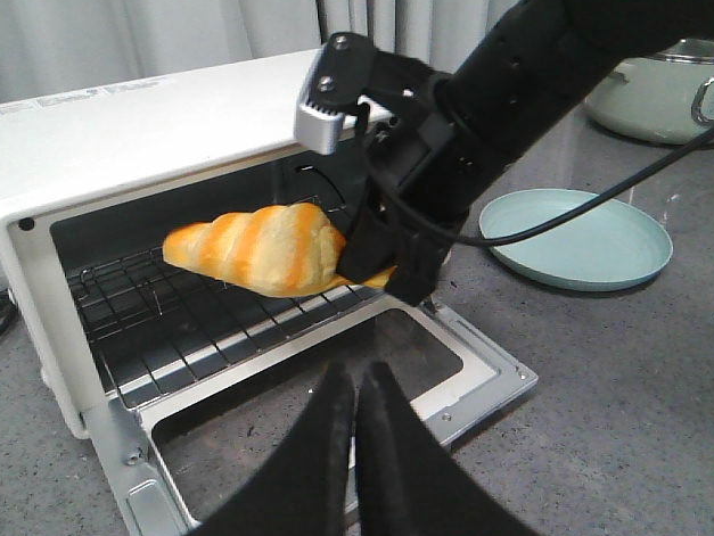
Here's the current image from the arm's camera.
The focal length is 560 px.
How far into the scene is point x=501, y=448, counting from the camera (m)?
It's roughly 0.411 m from the lens.
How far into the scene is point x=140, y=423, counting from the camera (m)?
It's roughly 0.379 m from the lens.
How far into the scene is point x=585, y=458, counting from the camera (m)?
It's roughly 0.405 m from the lens.
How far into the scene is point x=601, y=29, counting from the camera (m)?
It's roughly 0.221 m from the lens.
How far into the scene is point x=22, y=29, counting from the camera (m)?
It's roughly 0.502 m from the lens.
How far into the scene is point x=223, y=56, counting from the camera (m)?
It's roughly 0.609 m from the lens.
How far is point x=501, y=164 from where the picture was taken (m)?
The camera is 0.279 m from point x=501, y=164.
